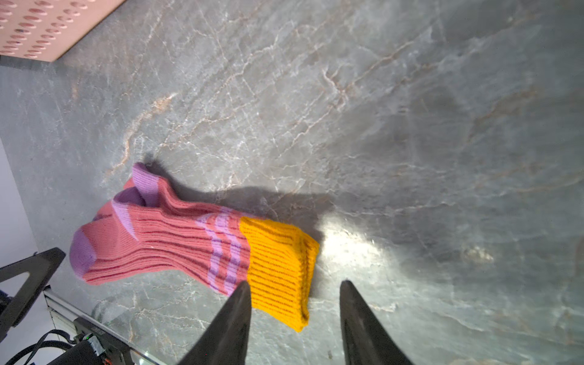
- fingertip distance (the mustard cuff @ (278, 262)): 33 mm
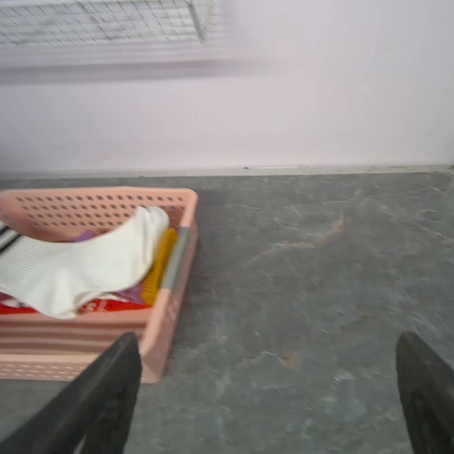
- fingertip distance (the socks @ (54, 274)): 375 mm
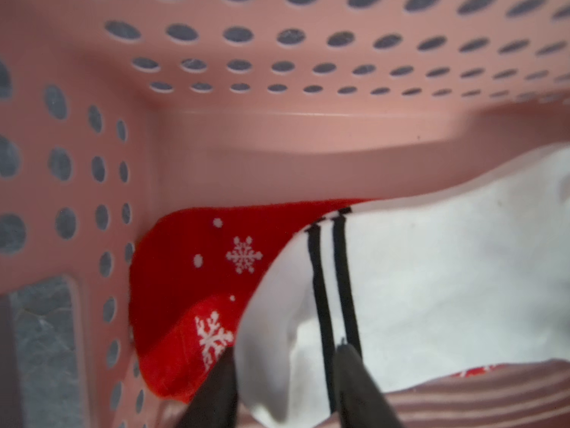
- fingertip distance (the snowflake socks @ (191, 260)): 54 mm
